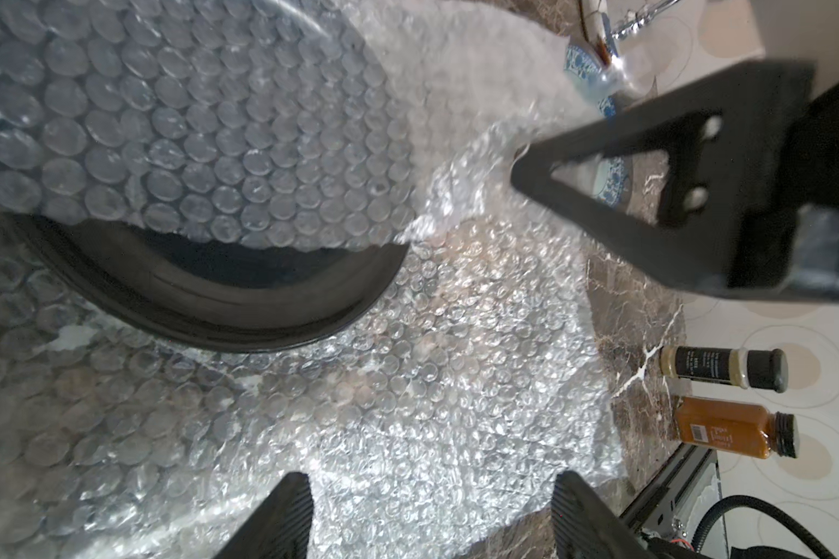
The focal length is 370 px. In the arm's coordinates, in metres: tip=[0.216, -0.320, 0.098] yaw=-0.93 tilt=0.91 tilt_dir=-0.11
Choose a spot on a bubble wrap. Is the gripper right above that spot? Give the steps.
Bubble wrap: at (391, 410)
Where the gripper would land: (296, 431)
Gap right in the image ≈ 0.050 m
Gap up in the image ≈ 0.003 m
Image right, in the arm's axes = (cos(yaw), sin(yaw)) = (cos(-0.93), sin(-0.93)) = (0.598, -0.802)
Image up, in the arm's axes = (-sin(yaw), cos(yaw)) = (0.802, 0.598)
Move = gap right · image right + gap up · image up = 0.050 · (0.598, -0.802) + 0.003 · (0.802, 0.598) = (0.032, -0.038) m
New position = tip + move = (0.216, -0.320) + (0.032, -0.038) = (0.248, -0.358) m
Distance to move = √(0.032² + (-0.038)²) = 0.050 m
Lined up (within 0.02 m)? 0.050 ≥ 0.02, so no
